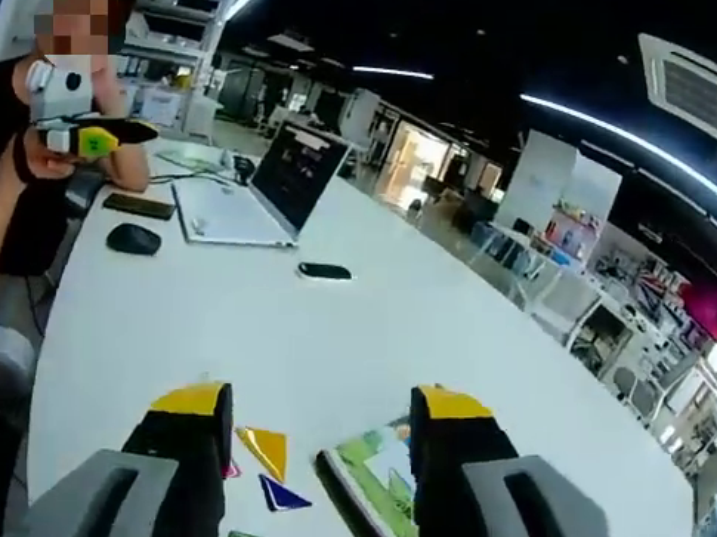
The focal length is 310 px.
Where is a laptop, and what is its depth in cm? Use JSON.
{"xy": [265, 212], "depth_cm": 82.2}
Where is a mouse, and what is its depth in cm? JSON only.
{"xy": [127, 240], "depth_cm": 46.4}
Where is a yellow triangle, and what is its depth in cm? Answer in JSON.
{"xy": [268, 447], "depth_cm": 26.6}
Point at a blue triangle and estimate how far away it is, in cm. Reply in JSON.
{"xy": [281, 499], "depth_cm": 21.4}
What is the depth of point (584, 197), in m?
2.698
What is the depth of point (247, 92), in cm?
498.0
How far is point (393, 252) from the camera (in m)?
0.953
